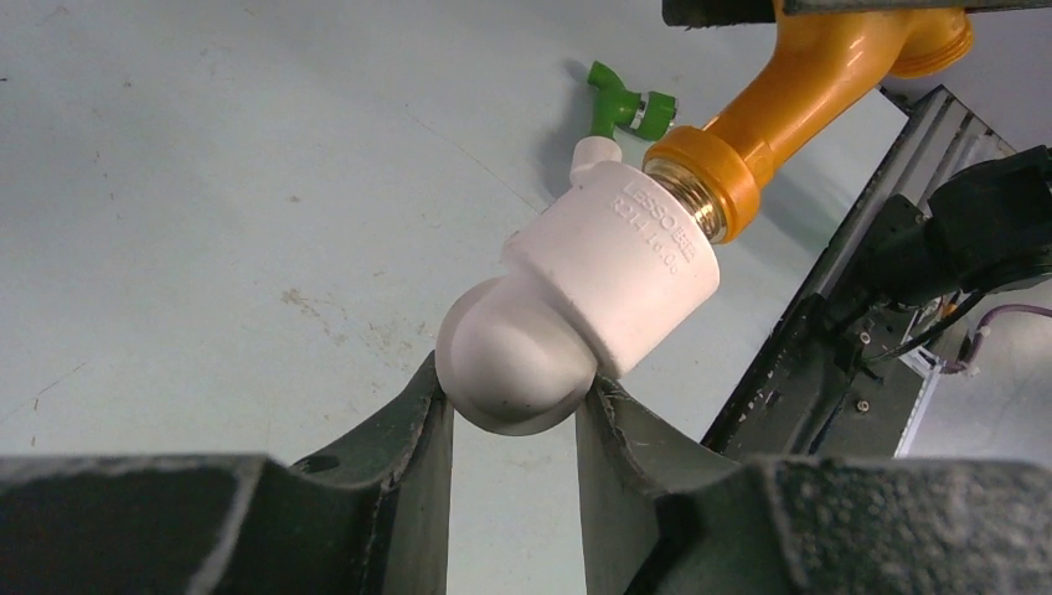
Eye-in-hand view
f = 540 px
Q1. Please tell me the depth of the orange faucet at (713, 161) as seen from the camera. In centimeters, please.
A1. 10.9

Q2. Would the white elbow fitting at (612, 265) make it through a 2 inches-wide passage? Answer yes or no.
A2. yes

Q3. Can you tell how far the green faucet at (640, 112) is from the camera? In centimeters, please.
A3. 43.9

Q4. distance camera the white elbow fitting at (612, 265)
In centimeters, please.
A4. 10.1

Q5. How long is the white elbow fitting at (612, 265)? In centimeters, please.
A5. 6.1

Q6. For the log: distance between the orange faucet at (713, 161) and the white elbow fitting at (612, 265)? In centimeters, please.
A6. 3.2

